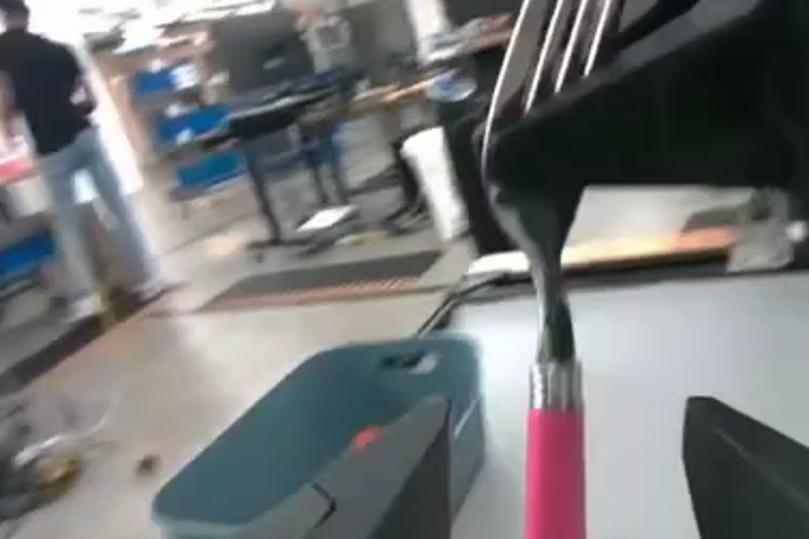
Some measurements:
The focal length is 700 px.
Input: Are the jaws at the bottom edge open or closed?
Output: Open
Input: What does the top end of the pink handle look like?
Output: It has a shiny silver band with ridges around it.
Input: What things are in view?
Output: In view are a fork, a teal bin, a white table surface, black gripper parts, a standing person and blurry workshop furniture.
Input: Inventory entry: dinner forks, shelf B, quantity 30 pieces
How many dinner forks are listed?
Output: The inventory lists 30 pieces.
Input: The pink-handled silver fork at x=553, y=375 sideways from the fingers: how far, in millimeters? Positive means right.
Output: -1
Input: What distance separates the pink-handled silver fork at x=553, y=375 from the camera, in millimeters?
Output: 145
